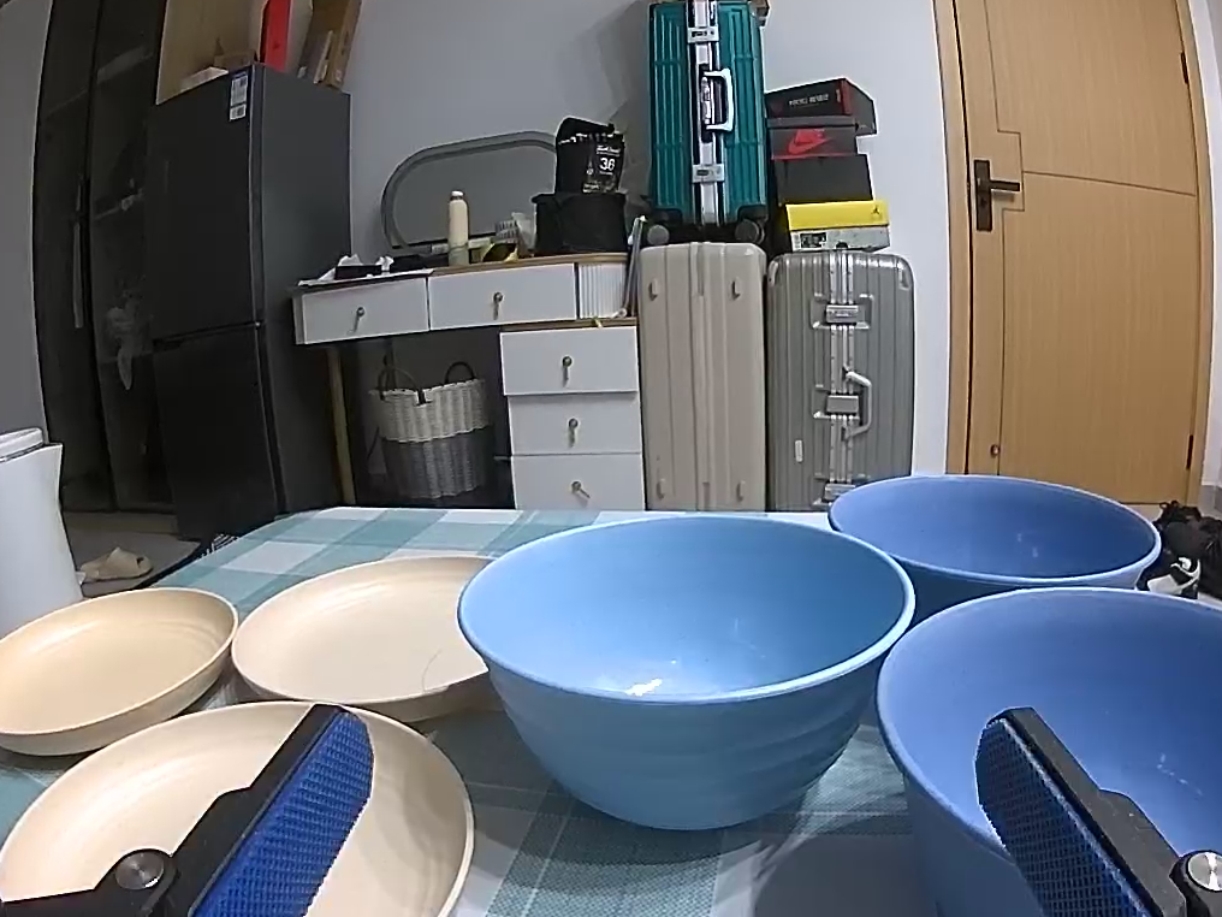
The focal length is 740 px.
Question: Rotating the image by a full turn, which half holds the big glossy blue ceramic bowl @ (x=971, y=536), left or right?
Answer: right

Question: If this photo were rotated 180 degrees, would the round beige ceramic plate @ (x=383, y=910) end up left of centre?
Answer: no

